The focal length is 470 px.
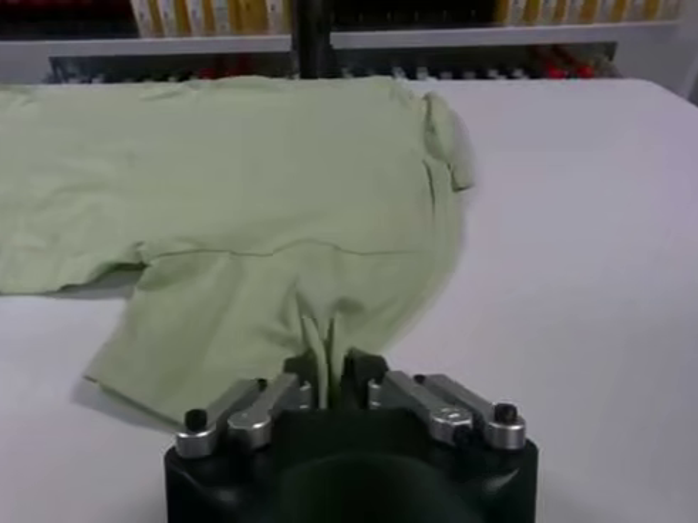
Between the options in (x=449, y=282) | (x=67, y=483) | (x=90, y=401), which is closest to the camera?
(x=67, y=483)

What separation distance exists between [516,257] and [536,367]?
99mm

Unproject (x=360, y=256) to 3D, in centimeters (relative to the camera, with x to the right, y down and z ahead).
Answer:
(0.7, -0.3, 32.7)

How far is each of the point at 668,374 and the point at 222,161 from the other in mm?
377

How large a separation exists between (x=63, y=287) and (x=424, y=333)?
231 millimetres

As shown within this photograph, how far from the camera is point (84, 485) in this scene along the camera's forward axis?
0.673 ft

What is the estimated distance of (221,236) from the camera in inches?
13.14

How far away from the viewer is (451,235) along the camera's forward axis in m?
0.36

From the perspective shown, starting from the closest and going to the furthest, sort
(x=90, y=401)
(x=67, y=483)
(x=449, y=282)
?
(x=67, y=483) < (x=90, y=401) < (x=449, y=282)

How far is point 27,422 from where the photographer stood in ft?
0.75

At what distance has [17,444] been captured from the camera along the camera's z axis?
21.9cm

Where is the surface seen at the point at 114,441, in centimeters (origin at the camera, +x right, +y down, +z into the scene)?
(-12.6, 9.7, 24.4)

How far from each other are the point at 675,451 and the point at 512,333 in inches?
3.68

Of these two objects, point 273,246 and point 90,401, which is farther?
point 273,246

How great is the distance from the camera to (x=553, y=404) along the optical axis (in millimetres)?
247

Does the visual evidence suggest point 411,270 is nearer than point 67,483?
No

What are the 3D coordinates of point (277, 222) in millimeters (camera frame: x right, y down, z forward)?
(-54, -29, 356)

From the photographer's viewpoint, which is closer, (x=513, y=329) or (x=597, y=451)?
(x=597, y=451)

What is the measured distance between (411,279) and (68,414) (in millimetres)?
216

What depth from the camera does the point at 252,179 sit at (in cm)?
41.2

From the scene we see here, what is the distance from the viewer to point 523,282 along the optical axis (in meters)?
0.32

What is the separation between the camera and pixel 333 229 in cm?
35.0

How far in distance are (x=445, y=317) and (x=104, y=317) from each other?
0.688 feet
